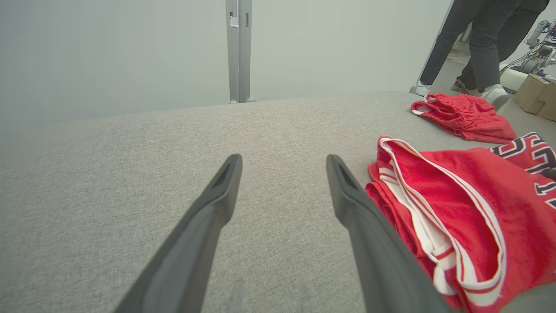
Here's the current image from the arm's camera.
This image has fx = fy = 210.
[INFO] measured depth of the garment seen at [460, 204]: 20 centimeters
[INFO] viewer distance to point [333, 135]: 33 centimeters
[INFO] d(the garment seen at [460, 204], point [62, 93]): 81 centimeters
